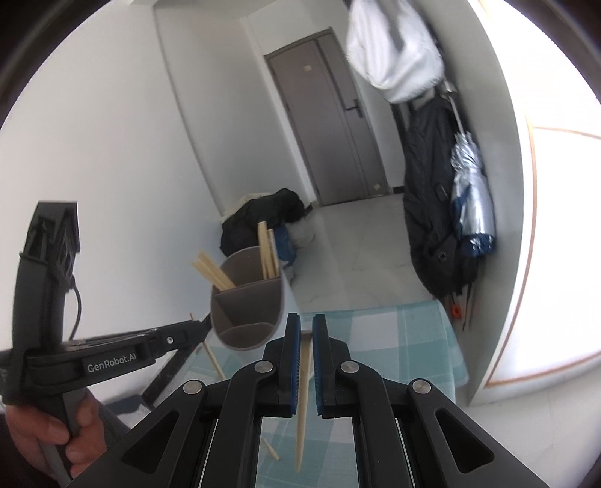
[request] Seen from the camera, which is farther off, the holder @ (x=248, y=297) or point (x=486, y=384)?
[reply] point (x=486, y=384)
